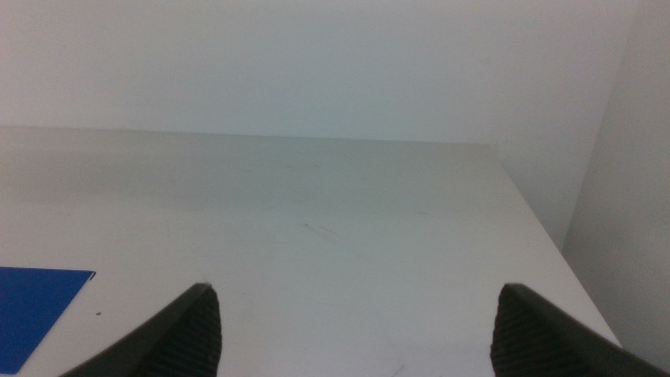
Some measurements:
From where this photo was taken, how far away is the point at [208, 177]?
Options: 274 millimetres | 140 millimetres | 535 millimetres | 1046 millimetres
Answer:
535 millimetres
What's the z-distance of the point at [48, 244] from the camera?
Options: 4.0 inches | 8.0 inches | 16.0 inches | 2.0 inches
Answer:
16.0 inches
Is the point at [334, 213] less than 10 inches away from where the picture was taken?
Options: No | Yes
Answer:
No
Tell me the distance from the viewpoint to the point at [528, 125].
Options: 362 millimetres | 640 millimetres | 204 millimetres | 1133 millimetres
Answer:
640 millimetres
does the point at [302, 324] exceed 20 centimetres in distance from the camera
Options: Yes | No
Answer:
Yes
